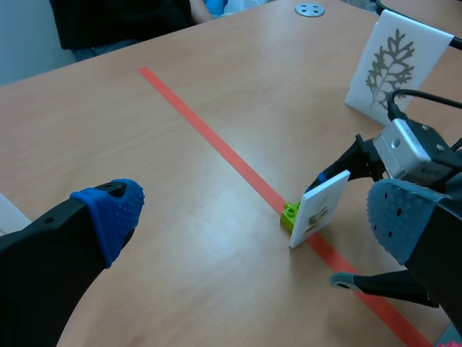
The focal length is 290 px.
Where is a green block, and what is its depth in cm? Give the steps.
Location: (291, 209)
Endpoints: (285, 228), (291, 204)
Span in the image = √((291 - 285)² + (228 - 204)²) = 25 px
True span ≈ 2.9 cm
Distance from the camera = focal length · true span / span in the image = 290 · 2.9 / 25 = 33.6 cm
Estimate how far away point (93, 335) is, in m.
0.272
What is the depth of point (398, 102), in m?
0.433
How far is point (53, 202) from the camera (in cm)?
36.1
